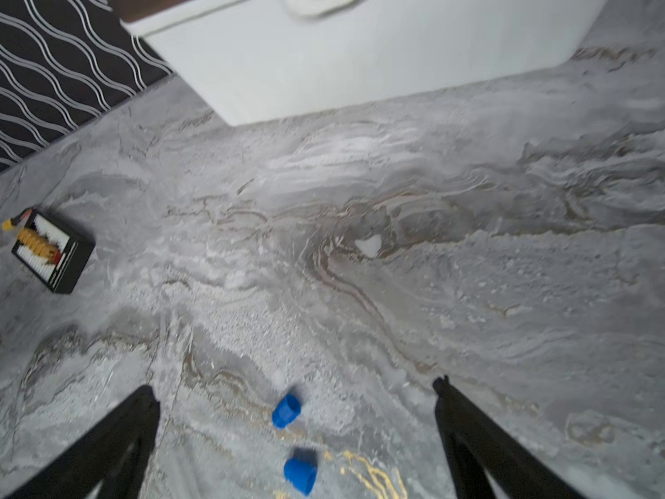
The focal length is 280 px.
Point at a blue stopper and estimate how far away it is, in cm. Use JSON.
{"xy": [289, 409], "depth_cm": 20.7}
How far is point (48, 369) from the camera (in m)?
0.33
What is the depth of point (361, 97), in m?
0.26
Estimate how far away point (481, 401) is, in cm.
17.8
